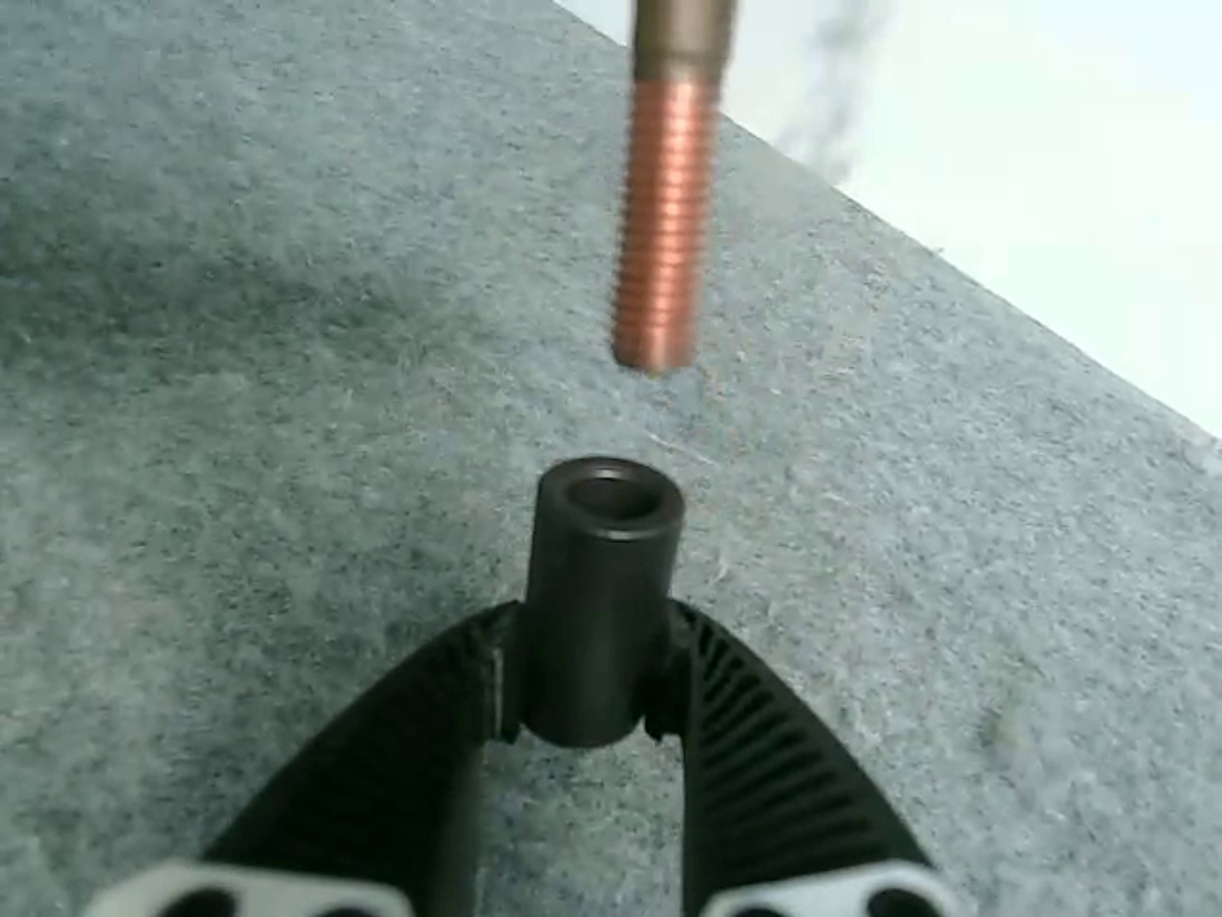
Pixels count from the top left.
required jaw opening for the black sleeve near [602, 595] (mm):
20
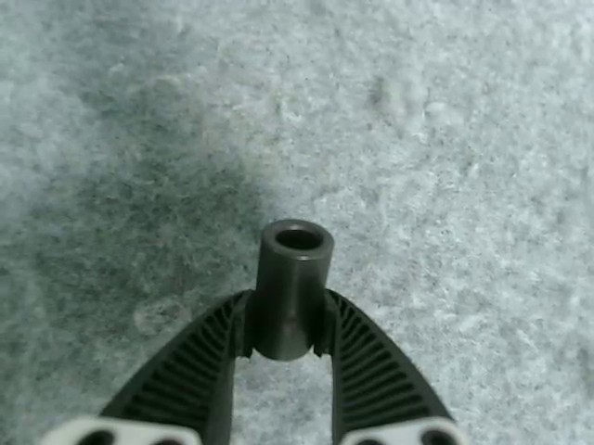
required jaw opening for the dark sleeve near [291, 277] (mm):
19
